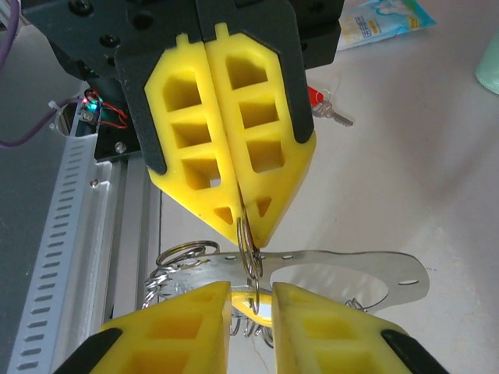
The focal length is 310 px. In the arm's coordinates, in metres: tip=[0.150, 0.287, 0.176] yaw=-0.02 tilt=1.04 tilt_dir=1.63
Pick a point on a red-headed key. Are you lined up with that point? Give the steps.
Red-headed key: pixel (316, 97)
Going straight down, the gripper lands at: (281, 347)
Error right in the picture ≈ 0.055 m
Error up in the picture ≈ 0.262 m
Picture right, in the arm's axes = (cos(yaw), sin(yaw)) = (cos(-0.02), sin(-0.02)) = (1.000, -0.020)
Picture up, in the arm's axes = (-sin(yaw), cos(yaw)) = (0.020, 1.000)
Move = error right × picture right + error up × picture up = 0.055 × (1.000, -0.020) + 0.262 × (0.020, 1.000) = (0.060, 0.261) m
Target = tip + move = (0.150, 0.287) + (0.060, 0.261) = (0.210, 0.548) m
Distance to move = √(0.060² + 0.261²) = 0.268 m
Lined up (within 0.02 m)? 0.268 ≥ 0.02, so no
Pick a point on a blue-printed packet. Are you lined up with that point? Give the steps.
Blue-printed packet: pixel (378, 19)
Going straight down, the gripper lands at: (281, 347)
Error right in the picture ≈ 0.147 m
Error up in the picture ≈ 0.374 m
Picture right, in the arm's axes = (cos(yaw), sin(yaw)) = (cos(-0.02), sin(-0.02)) = (1.000, -0.020)
Picture up, in the arm's axes = (-sin(yaw), cos(yaw)) = (0.020, 1.000)
Move = error right × picture right + error up × picture up = 0.147 × (1.000, -0.020) + 0.374 × (0.020, 1.000) = (0.154, 0.371) m
Target = tip + move = (0.150, 0.287) + (0.154, 0.371) = (0.304, 0.658) m
Distance to move = √(0.154² + 0.371²) = 0.402 m
Lined up (within 0.02 m)? 0.402 ≥ 0.02, so no
